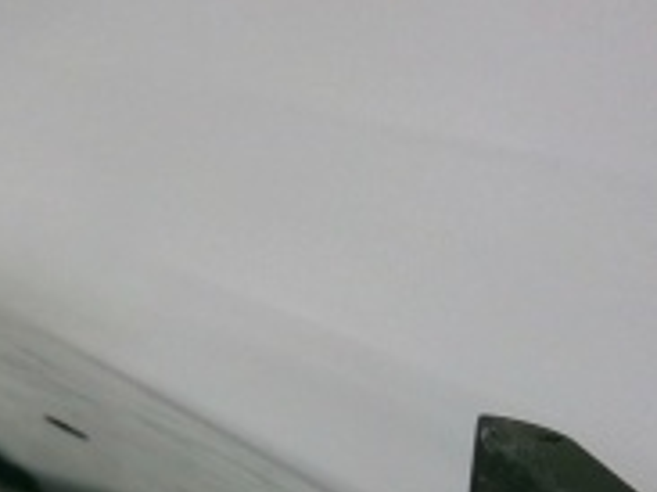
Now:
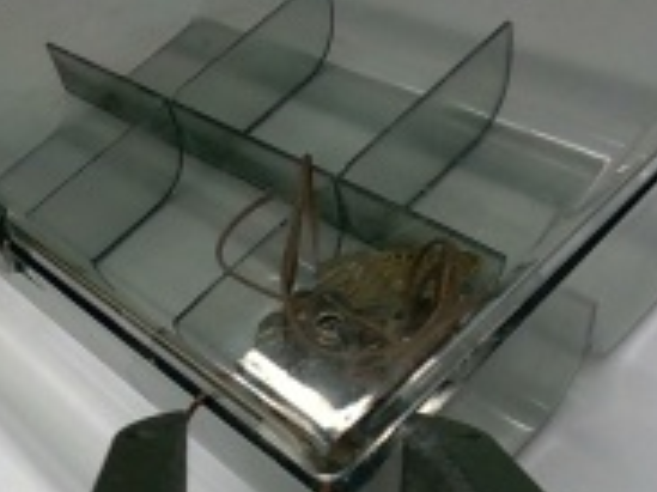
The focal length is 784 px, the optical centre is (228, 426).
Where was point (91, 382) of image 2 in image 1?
out of view
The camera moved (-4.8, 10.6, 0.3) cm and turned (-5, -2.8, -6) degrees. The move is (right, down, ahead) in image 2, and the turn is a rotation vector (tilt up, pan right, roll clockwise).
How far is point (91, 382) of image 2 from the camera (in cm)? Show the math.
In image 1: out of view, so can't triangulate
Depth ≈ 19.1 cm
